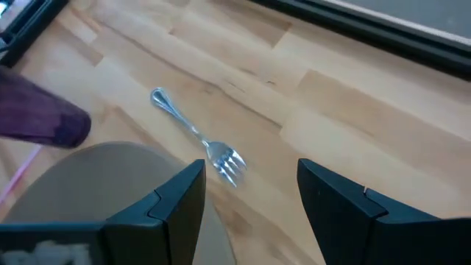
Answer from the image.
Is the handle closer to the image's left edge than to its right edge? Yes
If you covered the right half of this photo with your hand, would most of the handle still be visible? Yes
